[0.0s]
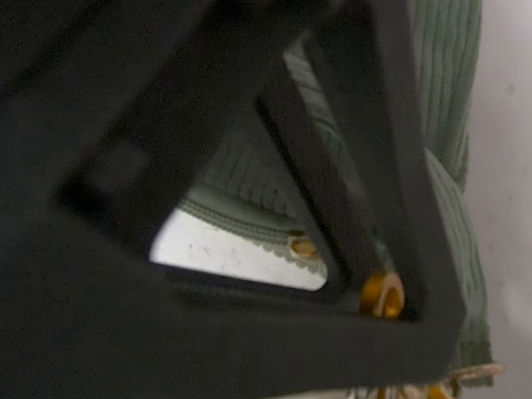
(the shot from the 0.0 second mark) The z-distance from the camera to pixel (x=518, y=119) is 173 millimeters.
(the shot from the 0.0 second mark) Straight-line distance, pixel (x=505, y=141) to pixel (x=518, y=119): 11 millimeters.
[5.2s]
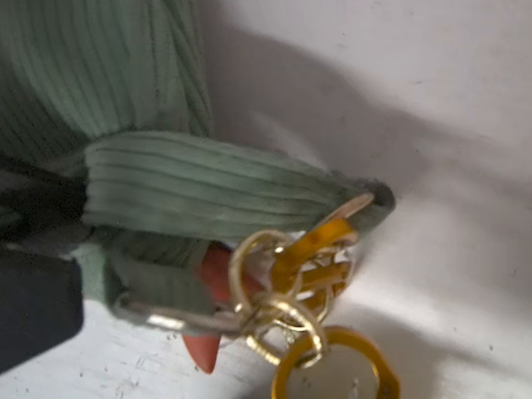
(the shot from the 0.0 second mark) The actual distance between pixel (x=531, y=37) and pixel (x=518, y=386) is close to 135 millimeters.
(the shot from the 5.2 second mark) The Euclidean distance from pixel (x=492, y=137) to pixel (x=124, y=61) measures 103 millimeters.
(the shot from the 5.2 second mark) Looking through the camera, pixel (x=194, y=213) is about 117 millimeters away.
